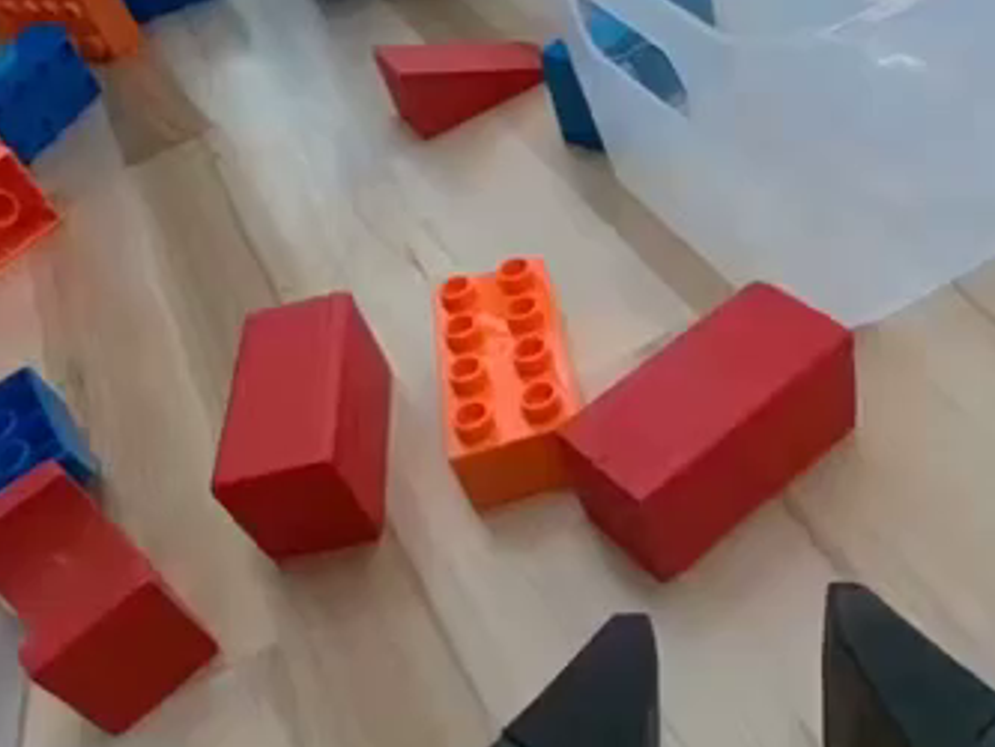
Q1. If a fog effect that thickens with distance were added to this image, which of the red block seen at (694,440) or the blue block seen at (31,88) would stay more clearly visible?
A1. the red block

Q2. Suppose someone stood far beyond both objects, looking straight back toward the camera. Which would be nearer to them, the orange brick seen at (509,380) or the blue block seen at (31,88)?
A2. the blue block

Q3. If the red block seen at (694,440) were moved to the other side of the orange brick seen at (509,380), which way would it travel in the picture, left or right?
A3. left

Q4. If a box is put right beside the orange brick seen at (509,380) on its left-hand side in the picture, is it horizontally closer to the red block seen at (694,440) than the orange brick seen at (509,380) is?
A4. no

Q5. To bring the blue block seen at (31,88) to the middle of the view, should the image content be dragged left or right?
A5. right

